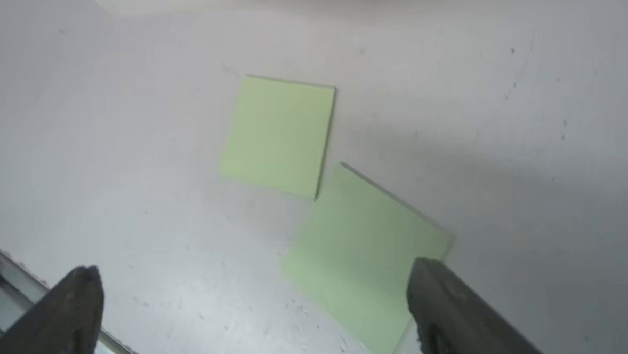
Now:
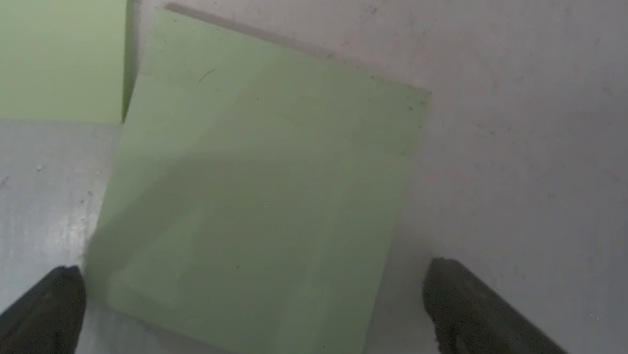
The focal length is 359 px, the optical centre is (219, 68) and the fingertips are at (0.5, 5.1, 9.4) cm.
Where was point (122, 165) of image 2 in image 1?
[311, 218]
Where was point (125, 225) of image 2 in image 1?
[300, 241]
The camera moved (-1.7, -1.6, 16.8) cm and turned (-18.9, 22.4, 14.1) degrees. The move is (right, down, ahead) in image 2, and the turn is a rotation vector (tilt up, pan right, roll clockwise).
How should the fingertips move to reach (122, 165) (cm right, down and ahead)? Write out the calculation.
Same point in image 1: (311, 218)
Lens distortion: small, but non-square pixels can throw off triangulation
Depth: about 9.7 cm
Right of the camera = (x - centre x) * depth / focal length = (122 - 219) * 9.7 / 359 = -2.6 cm
Down from the camera = (y - centre y) * depth / focal length = (165 - 68) * 9.7 / 359 = 2.6 cm
Offset = (right, down, depth) - fingertips = (-2.6, 2.6, 9.7) - (0.5, 5.1, 9.4) = (-3.1, -2.5, 0.3) cm
Between the fingers? no
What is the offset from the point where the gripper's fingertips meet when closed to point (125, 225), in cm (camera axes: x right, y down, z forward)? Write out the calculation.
Same point in image 1: (300, 241)
Lens distortion: small, but non-square pixels can throw off triangulation
Depth: about 9.7 cm
Right of the camera: about -2.6 cm
Down from the camera: about 4.0 cm
Offset = (right, down, depth) - fingertips = (-2.6, 4.0, 9.7) - (0.5, 5.1, 9.4) = (-3.1, -1.1, 0.3) cm
Between the fingers? maybe
